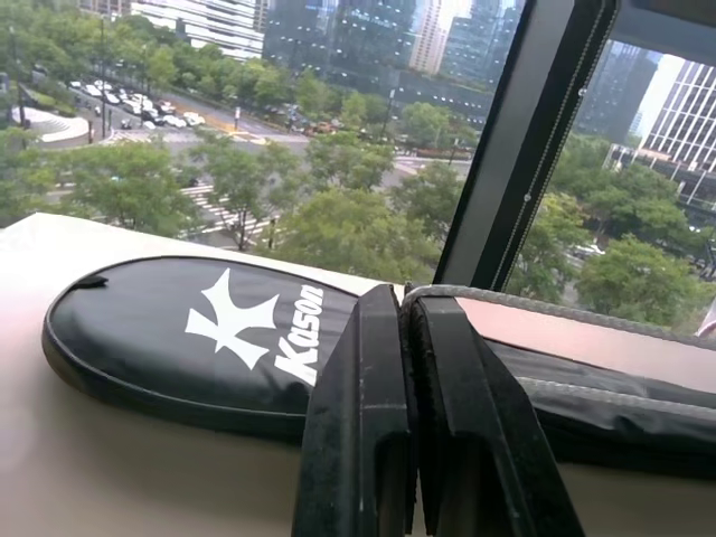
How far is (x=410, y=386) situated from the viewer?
0.07 m

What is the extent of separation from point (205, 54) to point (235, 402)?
0.84 meters

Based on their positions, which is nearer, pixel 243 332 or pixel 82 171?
pixel 243 332

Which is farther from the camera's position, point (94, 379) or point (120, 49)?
point (120, 49)

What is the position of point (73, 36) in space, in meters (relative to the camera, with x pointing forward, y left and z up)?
(0.832, 0.545, 0.449)

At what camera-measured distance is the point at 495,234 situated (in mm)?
801

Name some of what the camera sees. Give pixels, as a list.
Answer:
- white cord (562, 311)

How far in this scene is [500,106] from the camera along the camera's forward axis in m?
0.78

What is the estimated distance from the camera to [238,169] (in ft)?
3.17

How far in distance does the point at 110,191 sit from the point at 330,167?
20.15 inches

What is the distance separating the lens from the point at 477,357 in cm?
7.1

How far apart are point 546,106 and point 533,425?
0.76 m

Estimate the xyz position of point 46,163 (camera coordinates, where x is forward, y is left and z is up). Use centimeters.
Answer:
(94.8, 67.8, 23.4)

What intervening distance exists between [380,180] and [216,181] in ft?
1.21

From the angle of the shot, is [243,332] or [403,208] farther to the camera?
[403,208]

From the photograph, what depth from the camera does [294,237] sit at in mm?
1034

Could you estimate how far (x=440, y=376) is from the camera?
0.07 meters

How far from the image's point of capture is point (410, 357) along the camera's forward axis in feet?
0.25
